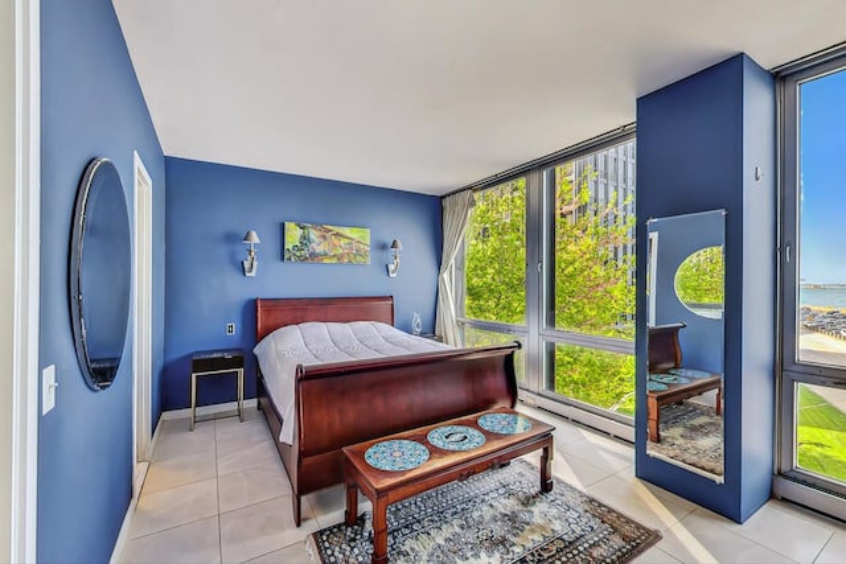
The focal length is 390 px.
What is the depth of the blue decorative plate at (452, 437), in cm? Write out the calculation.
Edges: (427, 437), (485, 437)
Actual size ≈ 34.0 cm
Apparent size = 485 − 427 = 58 px
Distance = focal length × actual size / apparent size = 390 × 34.0 / 58 = 228.6 cm
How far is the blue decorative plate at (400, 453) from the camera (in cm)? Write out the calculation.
Edges: (363, 457), (429, 453)
Actual size ≈ 34.8 cm
Apparent size = √((429 − 363)² + (457 − 453)²) = 66 px
Distance = focal length × actual size / apparent size = 390 × 34.8 / 66 = 205.6 cm
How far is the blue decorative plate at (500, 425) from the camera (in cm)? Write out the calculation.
Edges: (477, 423), (530, 423)
Actual size ≈ 34.0 cm
Apparent size = 530 − 477 = 53 px
Distance = focal length × actual size / apparent size = 390 × 34.0 / 53 = 250.2 cm
